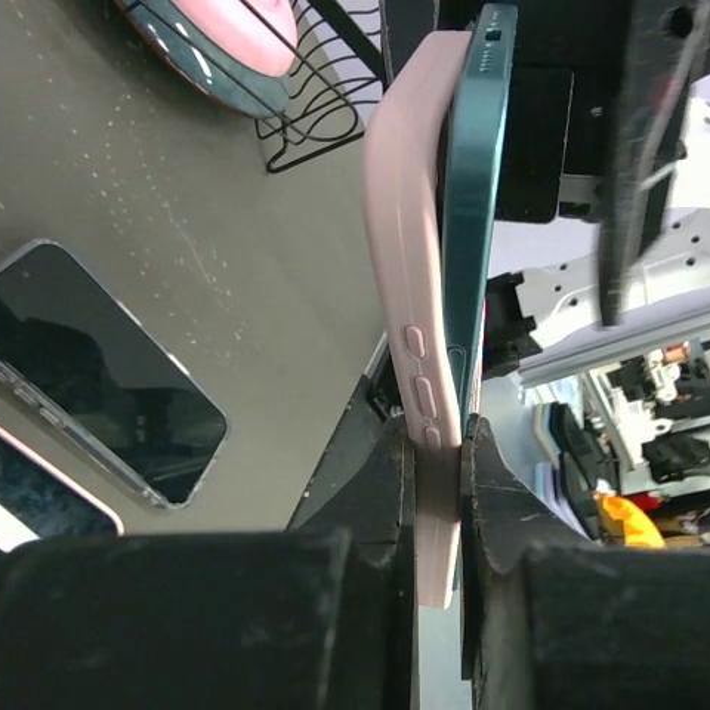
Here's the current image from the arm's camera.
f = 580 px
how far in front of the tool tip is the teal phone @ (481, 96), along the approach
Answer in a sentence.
In the pointing direction, the distance still to close between the jaws and the teal phone @ (481, 96) is 0.8 cm.

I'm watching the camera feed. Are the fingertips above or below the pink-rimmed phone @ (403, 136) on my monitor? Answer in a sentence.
The fingertips appear below the pink-rimmed phone @ (403, 136) in the picture.

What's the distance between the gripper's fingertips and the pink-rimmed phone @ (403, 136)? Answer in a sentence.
From the end effector fingertips to the pink-rimmed phone @ (403, 136) it is 8.2 cm.

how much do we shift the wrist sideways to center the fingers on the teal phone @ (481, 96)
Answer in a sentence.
Measured sideways from the fingers, the position of the teal phone @ (481, 96) is 0.6 cm to the right.

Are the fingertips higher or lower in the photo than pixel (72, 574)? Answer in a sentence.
In the photo, the fingertips appear higher than pixel (72, 574).

